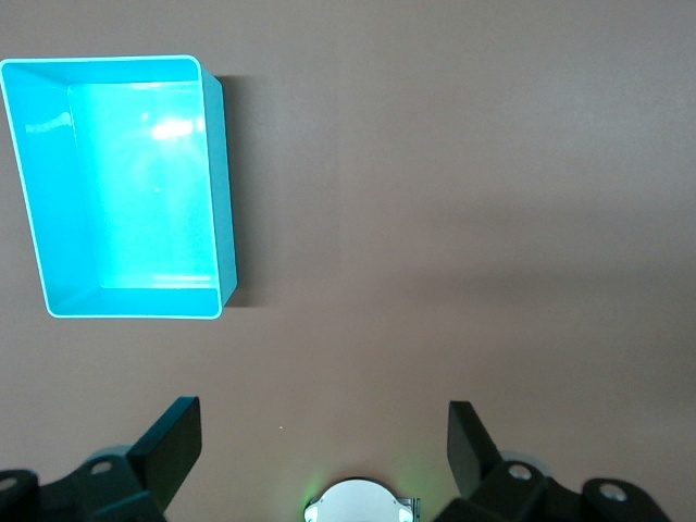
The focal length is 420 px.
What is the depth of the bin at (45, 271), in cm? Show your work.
Real span: about 32.4 cm
Opposite edges: (109, 58), (130, 317)
Apparent span = sqrt((130 - 109)^2 + (317 - 58)^2) = 260 px
Depth = focal length * real span / apparent span = 420 * 32.4 / 260 = 52.3 cm
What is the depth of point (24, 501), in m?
0.10
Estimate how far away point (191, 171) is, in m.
0.61
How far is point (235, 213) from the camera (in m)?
0.62
